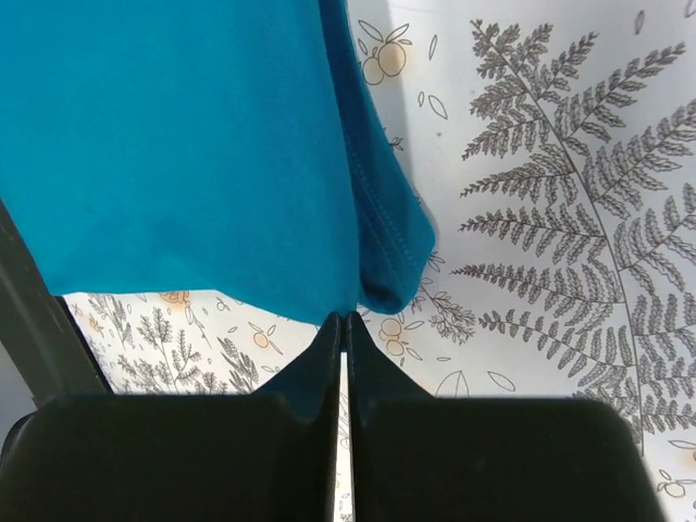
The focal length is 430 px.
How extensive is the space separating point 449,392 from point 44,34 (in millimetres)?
230

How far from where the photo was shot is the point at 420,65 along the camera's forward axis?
137mm

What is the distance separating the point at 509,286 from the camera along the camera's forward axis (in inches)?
6.09

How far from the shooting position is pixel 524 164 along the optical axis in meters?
0.136

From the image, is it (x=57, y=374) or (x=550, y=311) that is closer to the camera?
(x=550, y=311)

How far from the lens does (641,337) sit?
0.466ft

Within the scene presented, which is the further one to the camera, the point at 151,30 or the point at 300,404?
the point at 151,30

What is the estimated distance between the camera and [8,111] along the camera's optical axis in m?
0.205

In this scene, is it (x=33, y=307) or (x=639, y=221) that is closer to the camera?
(x=639, y=221)

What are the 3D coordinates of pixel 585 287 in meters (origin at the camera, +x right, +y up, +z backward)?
(0.080, -0.007, -0.143)

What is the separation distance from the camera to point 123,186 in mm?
200

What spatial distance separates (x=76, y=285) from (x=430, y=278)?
203mm

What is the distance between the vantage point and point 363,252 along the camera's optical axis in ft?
0.533

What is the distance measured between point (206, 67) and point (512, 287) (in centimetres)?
13.7

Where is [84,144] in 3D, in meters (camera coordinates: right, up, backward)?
(-0.124, 0.057, -0.198)

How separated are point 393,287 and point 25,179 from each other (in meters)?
0.204

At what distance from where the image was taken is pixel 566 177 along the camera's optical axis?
0.434ft

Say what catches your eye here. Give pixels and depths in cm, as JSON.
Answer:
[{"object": "shirt", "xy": [185, 141], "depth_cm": 17.5}]
